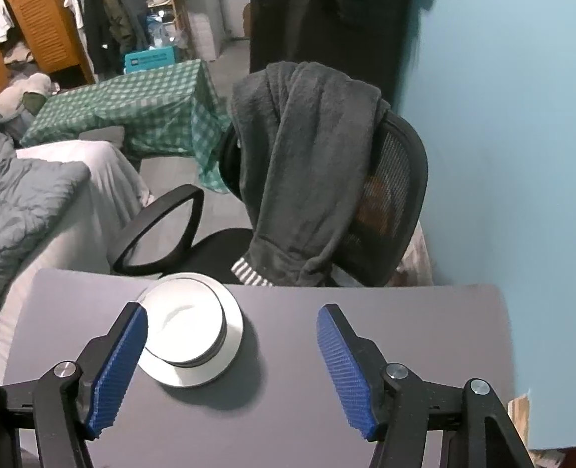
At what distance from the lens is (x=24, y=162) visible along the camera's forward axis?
913 mm

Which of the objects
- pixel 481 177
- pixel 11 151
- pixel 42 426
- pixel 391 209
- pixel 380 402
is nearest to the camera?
pixel 42 426

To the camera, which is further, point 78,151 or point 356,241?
point 78,151

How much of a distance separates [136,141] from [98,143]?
397 millimetres

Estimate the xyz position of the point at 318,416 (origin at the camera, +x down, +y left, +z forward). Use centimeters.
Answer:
(25.5, -5.4, 37.8)

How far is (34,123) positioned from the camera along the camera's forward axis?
4.117 ft

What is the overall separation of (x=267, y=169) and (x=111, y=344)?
1.828 ft

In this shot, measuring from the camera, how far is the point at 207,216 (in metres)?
1.354

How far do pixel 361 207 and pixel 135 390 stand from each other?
19.14 inches

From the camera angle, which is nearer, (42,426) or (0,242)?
(42,426)

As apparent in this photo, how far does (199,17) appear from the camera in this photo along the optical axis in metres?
1.773

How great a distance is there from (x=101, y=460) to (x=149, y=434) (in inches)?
3.93

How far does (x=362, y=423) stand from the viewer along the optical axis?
0.074 metres

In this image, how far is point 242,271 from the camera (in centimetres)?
71.7

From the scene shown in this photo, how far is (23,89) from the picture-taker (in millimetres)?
1227

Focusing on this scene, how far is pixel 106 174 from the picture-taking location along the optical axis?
1.039 m

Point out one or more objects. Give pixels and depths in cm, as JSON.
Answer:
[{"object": "table", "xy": [395, 323], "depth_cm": 45.2}, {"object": "plate", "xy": [196, 375], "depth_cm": 35.9}, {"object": "bowls", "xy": [186, 328], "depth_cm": 33.7}]

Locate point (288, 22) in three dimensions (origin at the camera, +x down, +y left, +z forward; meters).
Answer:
(-0.620, -0.031, 0.755)
